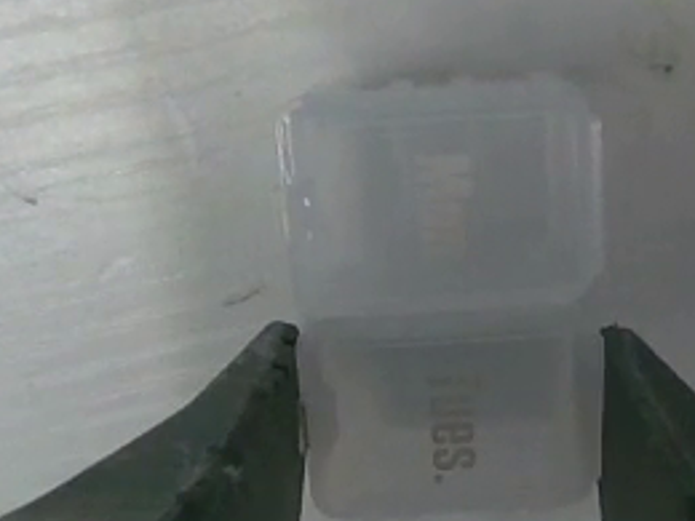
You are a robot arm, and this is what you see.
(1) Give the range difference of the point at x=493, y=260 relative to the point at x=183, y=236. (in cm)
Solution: -2.3 cm
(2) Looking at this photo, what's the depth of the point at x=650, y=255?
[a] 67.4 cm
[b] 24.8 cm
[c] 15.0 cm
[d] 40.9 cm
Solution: [c] 15.0 cm
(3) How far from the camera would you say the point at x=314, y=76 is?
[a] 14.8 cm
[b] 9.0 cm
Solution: [a] 14.8 cm
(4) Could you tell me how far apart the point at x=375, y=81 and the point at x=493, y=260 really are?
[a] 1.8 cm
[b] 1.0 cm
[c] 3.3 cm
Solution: [c] 3.3 cm
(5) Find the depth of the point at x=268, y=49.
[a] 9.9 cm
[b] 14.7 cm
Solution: [b] 14.7 cm
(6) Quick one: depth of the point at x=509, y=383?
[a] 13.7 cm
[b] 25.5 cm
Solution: [a] 13.7 cm
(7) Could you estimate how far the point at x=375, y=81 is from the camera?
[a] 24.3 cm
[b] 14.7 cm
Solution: [b] 14.7 cm
